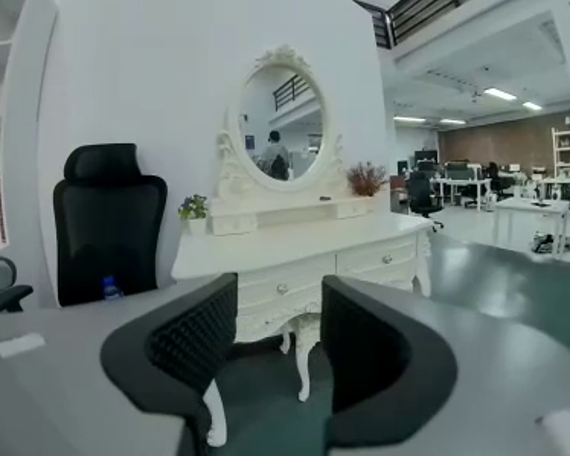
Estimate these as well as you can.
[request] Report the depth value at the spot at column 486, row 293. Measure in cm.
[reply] The spot at column 486, row 293 sits about 160.3 centimeters away.
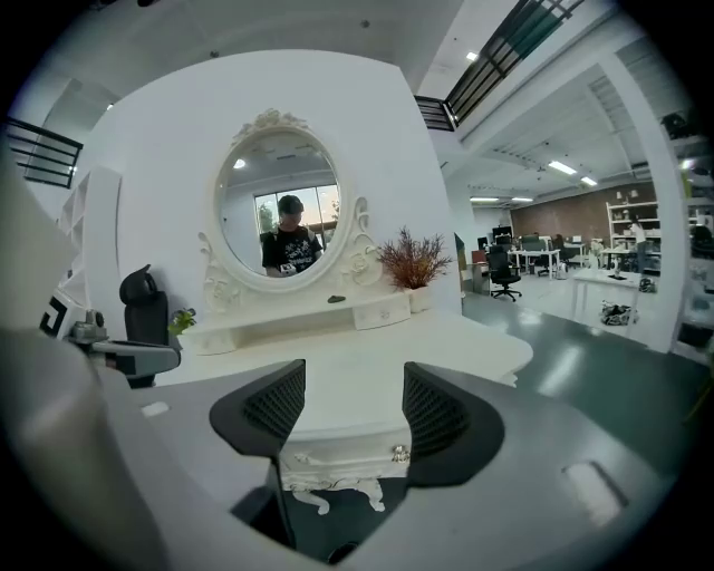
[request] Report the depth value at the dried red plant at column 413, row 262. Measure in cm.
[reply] The dried red plant at column 413, row 262 sits about 48.7 centimeters away.
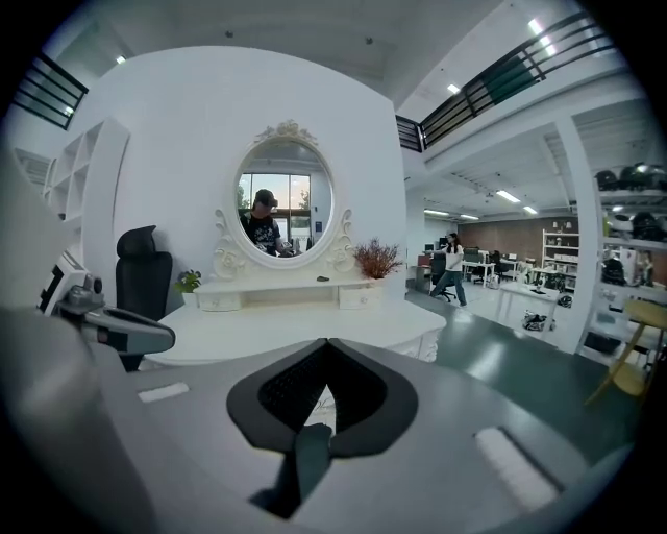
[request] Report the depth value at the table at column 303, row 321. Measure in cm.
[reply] The table at column 303, row 321 sits about 48.4 centimeters away.
